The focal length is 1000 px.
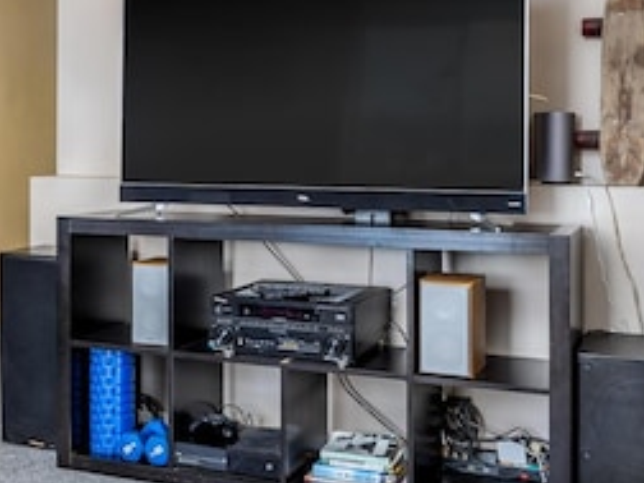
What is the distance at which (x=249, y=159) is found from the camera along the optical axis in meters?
3.13

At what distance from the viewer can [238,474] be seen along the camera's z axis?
3080mm

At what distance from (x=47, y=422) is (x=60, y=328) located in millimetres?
379

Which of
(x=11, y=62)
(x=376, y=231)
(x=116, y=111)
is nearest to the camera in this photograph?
(x=376, y=231)

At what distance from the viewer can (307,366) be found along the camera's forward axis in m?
2.94

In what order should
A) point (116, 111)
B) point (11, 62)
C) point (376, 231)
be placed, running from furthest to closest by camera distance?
1. point (11, 62)
2. point (116, 111)
3. point (376, 231)

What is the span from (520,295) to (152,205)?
129 centimetres

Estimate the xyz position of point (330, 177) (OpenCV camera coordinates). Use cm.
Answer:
(2, -19, 304)

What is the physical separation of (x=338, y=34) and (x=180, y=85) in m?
0.54

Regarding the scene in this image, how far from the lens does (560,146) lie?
3.11m

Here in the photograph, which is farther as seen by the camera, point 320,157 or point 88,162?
point 88,162

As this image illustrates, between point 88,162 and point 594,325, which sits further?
point 88,162

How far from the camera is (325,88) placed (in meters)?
3.04

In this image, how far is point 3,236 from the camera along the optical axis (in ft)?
17.3

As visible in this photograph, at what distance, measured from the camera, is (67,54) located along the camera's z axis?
378cm

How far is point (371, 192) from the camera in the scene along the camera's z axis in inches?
118

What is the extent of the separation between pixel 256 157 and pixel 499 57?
77cm

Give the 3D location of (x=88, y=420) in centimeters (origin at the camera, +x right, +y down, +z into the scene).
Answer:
(-77, 59, 326)

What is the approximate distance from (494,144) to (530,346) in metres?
0.70

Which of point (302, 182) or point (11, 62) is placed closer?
point (302, 182)

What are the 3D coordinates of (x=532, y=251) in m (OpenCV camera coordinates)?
(0.53, 0.02, 2.74)

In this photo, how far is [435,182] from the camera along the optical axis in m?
2.94

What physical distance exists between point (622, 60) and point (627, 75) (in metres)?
0.05
